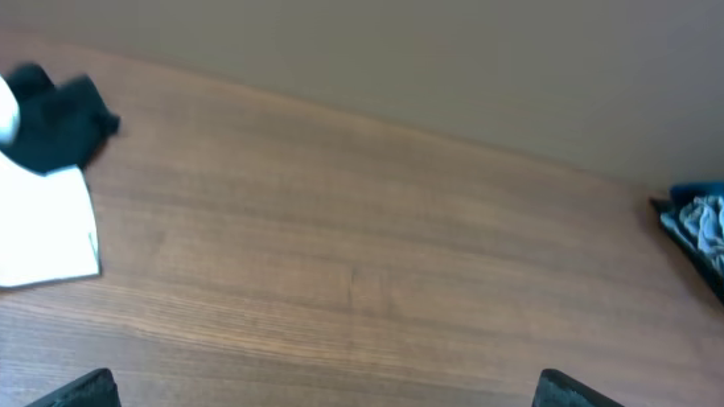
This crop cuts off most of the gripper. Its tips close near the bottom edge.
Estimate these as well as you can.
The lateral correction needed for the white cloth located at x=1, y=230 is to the left.
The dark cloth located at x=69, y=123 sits 41 cm from the gripper's fingertips.
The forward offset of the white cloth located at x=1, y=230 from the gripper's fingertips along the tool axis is 21 cm.
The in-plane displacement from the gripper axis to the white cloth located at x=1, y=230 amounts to 24 cm to the left and 6 cm down.
